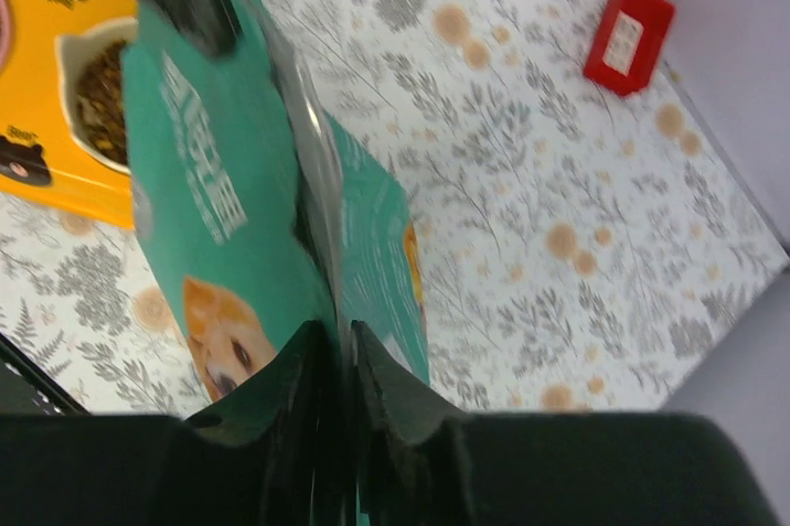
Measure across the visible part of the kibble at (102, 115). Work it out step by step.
True span ≈ 8.2 cm
Edges: (102, 53), (102, 153)
Span in the image = 153 − 53 = 100 px
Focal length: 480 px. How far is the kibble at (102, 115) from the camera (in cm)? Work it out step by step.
Depth = focal length × true span / span in the image = 480 × 8.2 / 100 = 39.4 cm
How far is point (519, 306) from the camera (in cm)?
52.7
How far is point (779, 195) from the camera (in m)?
0.585
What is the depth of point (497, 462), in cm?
3.2
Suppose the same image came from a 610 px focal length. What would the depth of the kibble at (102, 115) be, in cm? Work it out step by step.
Depth = focal length × true span / span in the image = 610 × 8.2 / 100 = 50.0 cm
